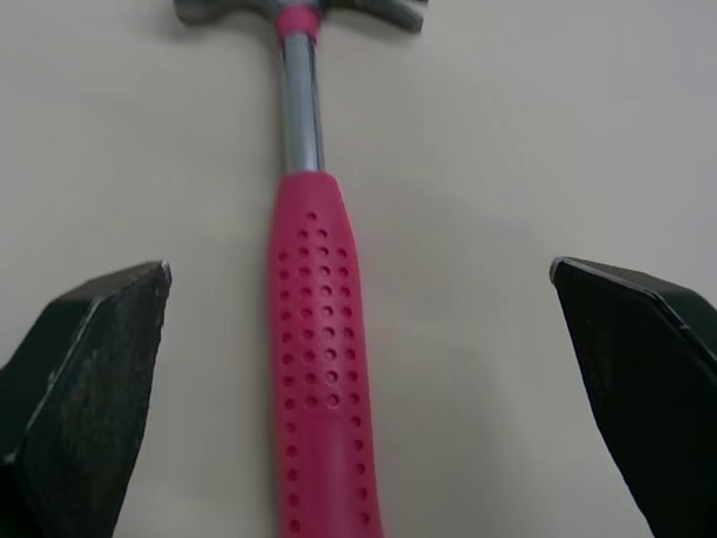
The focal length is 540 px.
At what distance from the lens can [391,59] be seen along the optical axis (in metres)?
0.165

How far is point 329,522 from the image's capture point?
10.7 cm

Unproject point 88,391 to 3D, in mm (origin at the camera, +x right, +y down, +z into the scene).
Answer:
(-33, 15, 64)

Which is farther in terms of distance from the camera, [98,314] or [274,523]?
[274,523]

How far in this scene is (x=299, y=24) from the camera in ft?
0.524

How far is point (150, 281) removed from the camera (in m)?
0.088

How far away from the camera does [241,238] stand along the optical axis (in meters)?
0.141

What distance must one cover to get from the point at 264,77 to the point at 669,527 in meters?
0.148

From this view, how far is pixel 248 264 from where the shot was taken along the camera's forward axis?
13.8cm

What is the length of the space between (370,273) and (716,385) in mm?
84

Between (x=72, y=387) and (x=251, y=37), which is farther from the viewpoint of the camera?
(x=251, y=37)

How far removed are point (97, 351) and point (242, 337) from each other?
63 millimetres

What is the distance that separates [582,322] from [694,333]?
25 millimetres

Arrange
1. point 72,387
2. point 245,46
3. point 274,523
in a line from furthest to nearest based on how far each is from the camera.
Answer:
point 245,46, point 274,523, point 72,387

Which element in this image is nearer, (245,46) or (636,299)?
(636,299)

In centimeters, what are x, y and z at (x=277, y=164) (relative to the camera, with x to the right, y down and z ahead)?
(-2.3, -2.9, 15.1)

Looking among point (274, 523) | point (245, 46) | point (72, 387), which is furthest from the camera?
point (245, 46)

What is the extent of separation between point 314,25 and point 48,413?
14.1cm

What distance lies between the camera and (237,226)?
5.62 inches

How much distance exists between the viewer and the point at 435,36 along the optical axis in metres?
0.169

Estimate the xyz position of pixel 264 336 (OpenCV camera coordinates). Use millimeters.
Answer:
(-23, 16, 130)

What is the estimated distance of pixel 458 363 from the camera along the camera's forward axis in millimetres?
125

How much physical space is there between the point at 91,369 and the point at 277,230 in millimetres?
71
